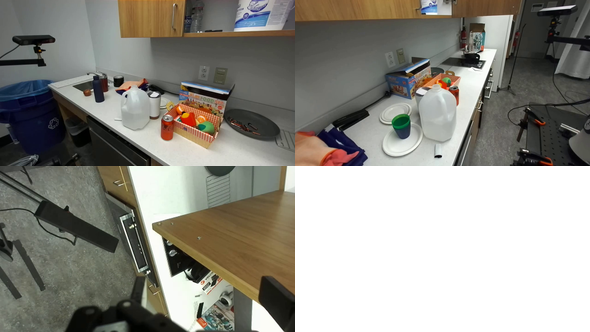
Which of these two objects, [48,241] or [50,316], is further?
[50,316]

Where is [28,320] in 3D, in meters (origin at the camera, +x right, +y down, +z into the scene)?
(-1.102, 0.665, 1.998)

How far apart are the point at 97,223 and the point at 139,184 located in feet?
3.080

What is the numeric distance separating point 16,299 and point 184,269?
1.487 metres

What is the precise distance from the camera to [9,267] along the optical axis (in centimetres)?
174.5

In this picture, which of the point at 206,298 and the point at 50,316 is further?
the point at 50,316

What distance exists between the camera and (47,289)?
77.54 inches

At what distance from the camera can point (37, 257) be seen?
1817mm

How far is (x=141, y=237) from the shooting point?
136.7 cm

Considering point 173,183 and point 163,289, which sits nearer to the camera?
point 173,183

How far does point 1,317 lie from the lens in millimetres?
1876

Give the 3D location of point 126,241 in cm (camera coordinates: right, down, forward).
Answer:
(-14.6, -5.5, 153.3)

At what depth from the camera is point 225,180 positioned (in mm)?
1223

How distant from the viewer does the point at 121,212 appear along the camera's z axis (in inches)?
58.79

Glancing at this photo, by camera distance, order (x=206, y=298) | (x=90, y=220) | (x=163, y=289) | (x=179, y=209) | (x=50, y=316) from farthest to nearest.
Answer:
(x=50, y=316), (x=90, y=220), (x=206, y=298), (x=163, y=289), (x=179, y=209)

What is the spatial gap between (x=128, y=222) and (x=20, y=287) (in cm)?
117.7

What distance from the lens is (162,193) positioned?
1.099 metres

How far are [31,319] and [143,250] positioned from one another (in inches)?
53.26

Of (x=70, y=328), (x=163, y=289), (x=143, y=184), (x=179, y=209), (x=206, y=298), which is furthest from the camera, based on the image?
(x=206, y=298)

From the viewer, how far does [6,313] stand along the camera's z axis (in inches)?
74.00

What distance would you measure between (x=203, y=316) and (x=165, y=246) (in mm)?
818

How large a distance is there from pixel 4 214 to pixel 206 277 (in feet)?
4.934

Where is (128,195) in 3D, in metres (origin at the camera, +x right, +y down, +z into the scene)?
(-0.101, -0.293, 1.184)
